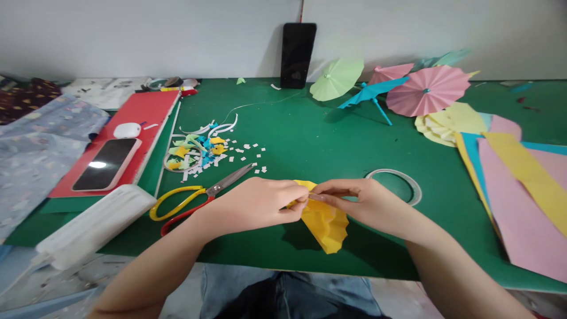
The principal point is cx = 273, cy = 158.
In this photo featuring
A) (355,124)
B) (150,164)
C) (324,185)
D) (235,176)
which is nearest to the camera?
(324,185)

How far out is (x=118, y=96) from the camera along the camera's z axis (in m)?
0.43

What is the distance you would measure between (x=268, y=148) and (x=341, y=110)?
0.24 metres

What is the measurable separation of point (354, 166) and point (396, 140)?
0.14 m

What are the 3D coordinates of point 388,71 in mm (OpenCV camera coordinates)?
(270, -271, 328)

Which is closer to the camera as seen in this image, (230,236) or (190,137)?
(230,236)

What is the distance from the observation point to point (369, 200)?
0.15 meters

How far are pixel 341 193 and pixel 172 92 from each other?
0.56 metres

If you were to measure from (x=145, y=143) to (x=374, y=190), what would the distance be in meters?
0.43

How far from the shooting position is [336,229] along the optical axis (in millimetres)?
210

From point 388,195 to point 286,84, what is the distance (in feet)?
1.47

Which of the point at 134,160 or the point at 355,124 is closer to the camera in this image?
the point at 134,160

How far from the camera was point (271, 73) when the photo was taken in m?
0.45

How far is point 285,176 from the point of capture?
27.0 centimetres

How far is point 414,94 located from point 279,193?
0.43 metres

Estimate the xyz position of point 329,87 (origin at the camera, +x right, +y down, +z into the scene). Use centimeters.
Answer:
(13.8, -23.4, 34.6)

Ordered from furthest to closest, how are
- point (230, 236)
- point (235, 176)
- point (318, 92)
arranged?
point (318, 92)
point (235, 176)
point (230, 236)

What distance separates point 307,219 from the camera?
0.20 m

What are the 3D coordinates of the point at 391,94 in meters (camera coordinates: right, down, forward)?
(0.289, -0.208, 0.343)

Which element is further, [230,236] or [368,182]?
[230,236]

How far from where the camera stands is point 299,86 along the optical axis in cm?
41.8

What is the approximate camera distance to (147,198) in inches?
9.21

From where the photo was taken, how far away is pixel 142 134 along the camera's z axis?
327 millimetres
